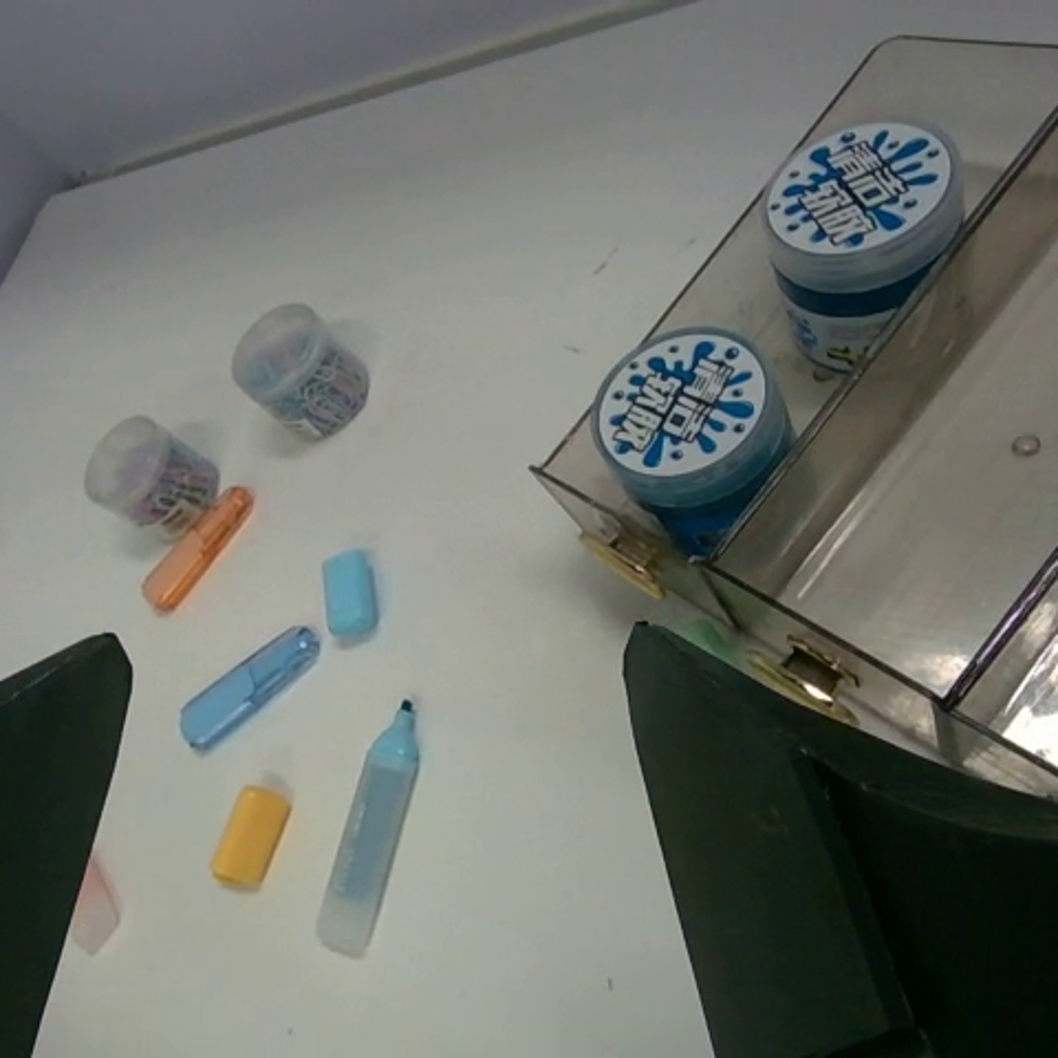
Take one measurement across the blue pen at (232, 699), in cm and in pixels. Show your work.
Physical size: about 8.7 cm
Edge pixels: (183, 736), (317, 636)
Size in pixels = sqrt((317 - 183)^2 + (736 - 636)^2) = 167 px
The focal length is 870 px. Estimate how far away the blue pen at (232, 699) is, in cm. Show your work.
Depth = focal length * physical size / size in pixels = 870 * 8.7 / 167 = 45.3 cm
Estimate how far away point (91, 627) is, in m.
0.536
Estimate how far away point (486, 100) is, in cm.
56.8
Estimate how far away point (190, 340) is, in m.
0.622
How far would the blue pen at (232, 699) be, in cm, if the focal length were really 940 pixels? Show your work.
Depth = focal length * physical size / size in pixels = 940 * 8.7 / 167 = 49.0 cm
